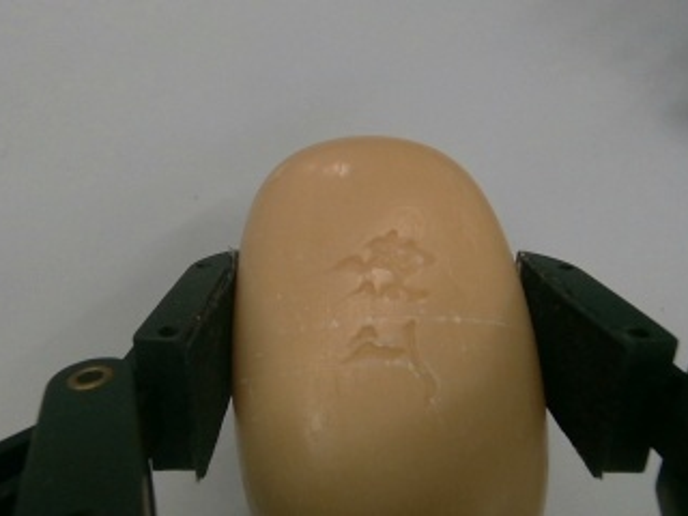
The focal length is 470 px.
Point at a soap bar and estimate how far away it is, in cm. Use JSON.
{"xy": [390, 396], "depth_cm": 7.2}
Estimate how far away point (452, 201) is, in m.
0.091
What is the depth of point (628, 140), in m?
0.197
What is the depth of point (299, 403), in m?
0.073
